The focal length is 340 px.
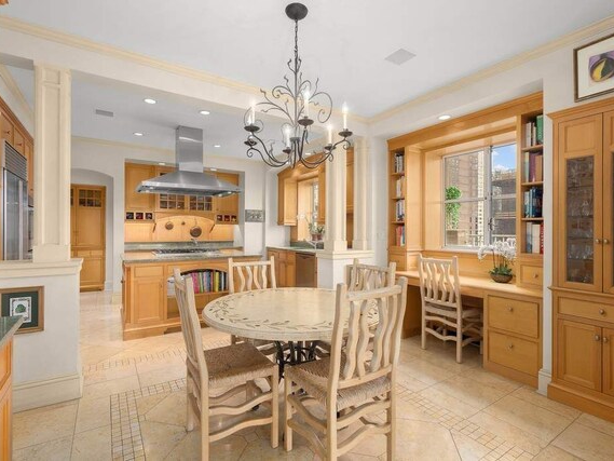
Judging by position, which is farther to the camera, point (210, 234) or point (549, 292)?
point (210, 234)

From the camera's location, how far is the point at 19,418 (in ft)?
7.20

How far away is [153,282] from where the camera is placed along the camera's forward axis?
12.8 feet

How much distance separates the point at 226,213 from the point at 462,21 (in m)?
5.68

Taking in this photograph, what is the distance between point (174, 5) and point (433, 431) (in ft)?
10.3

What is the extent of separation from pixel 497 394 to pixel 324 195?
3512mm

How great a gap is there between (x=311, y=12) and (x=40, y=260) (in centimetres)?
254

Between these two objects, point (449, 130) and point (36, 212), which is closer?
point (36, 212)

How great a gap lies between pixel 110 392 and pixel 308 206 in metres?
4.86

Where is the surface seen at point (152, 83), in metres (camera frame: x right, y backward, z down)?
(-1.31, -2.83, -1.24)

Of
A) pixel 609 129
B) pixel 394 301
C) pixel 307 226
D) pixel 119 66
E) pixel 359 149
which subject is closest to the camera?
pixel 394 301

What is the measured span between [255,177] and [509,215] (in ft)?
15.8

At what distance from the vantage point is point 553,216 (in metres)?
2.53

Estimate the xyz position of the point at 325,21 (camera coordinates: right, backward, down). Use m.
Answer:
(0.12, -2.27, -1.42)

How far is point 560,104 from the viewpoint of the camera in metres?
2.53

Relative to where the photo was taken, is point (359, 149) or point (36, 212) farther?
point (359, 149)

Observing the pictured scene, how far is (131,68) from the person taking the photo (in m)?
2.74

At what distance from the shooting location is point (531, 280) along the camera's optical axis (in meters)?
2.88

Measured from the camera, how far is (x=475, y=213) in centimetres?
395

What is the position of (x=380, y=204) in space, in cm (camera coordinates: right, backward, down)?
(93, -429, -33)

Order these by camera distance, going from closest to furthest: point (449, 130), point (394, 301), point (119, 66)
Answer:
point (394, 301) → point (119, 66) → point (449, 130)

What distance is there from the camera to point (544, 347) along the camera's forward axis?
2609 millimetres

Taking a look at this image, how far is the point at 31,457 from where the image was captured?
1.82 metres
